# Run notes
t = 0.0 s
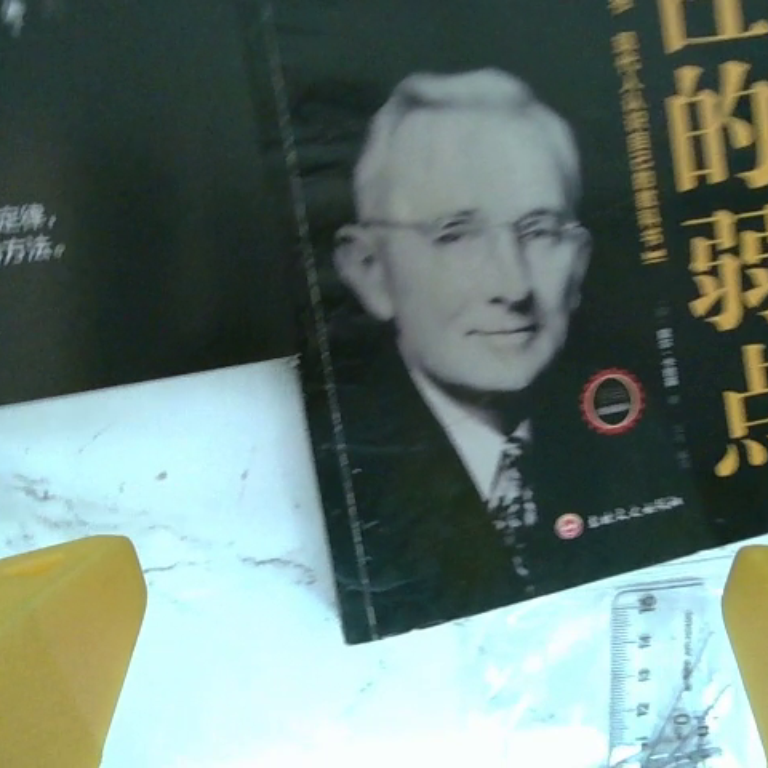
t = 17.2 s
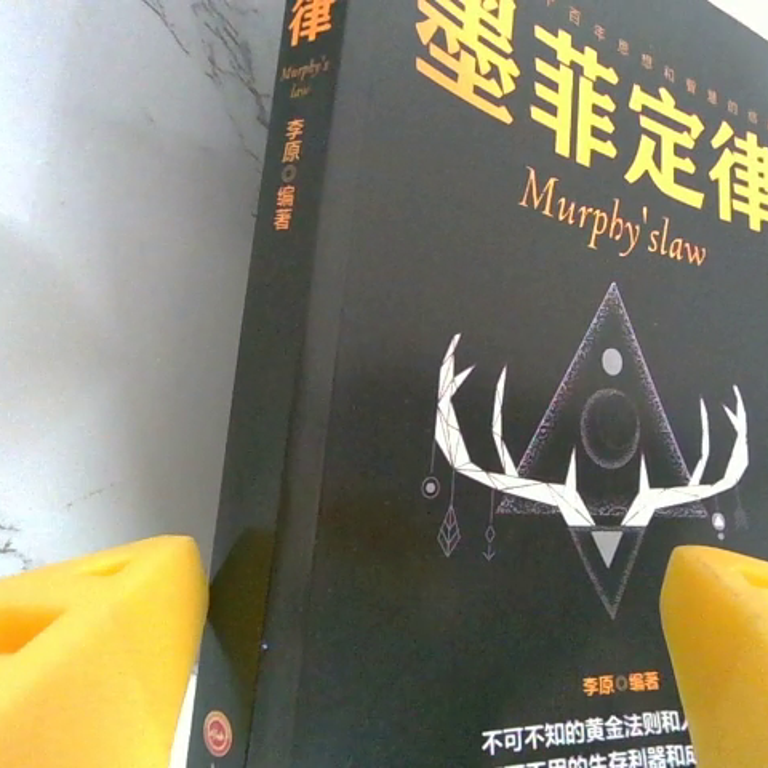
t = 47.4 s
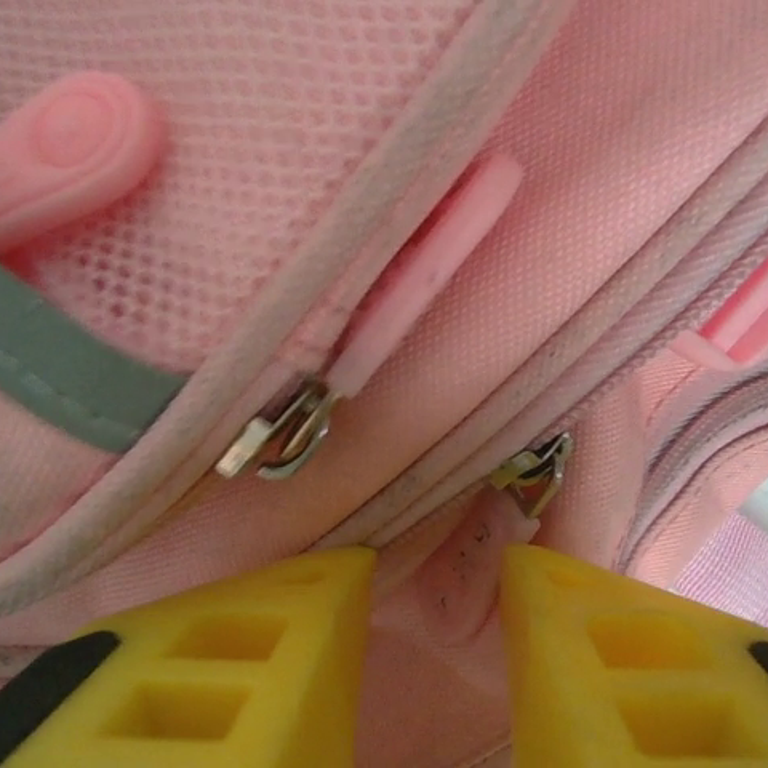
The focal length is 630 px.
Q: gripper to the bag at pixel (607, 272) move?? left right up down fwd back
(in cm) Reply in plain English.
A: That's 2.0 cm right, 4.8 cm up and 0.1 cm forward.
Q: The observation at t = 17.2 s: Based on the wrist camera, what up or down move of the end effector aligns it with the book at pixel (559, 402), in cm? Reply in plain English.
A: Nudge it 1.0 cm up.
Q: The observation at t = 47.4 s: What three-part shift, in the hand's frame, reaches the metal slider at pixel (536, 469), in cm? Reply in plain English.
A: Should be 1.5 cm right, 1.7 cm up and 0.4 cm forward.
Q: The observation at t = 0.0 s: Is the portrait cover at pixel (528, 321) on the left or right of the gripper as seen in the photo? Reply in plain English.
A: My answer: right.
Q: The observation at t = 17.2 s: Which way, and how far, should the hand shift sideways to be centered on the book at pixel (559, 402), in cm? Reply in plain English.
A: 2.4 cm right, roughly.
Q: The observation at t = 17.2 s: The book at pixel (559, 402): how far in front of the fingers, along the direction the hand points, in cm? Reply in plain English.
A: Roughly 3.5 cm.
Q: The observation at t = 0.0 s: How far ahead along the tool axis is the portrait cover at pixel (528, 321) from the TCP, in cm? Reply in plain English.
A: 6.9 cm from the fingertips.
